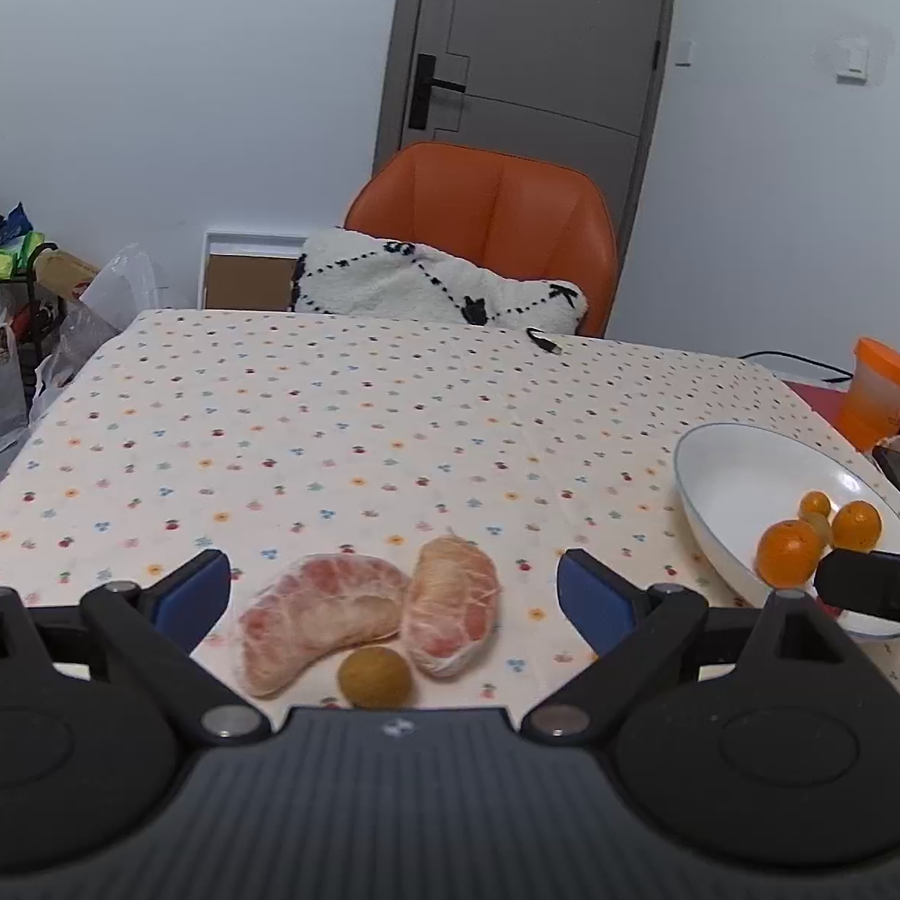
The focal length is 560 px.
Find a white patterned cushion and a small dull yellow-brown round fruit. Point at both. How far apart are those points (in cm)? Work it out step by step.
White patterned cushion: pixel (440, 281), depth ~ 87.2 cm
Small dull yellow-brown round fruit: pixel (374, 677), depth ~ 18.8 cm
Gap across the image ~ 32.5 cm
Depth gap = 87.2 - 18.8 = 68.4 cm
Distance = sqrt(gap across the image**2 + depth gap**2) = sqrt(32.5**2 + 68.4**2) = 75.7 cm
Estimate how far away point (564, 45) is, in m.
1.392
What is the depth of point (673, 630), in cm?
7.9
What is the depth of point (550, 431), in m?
0.396
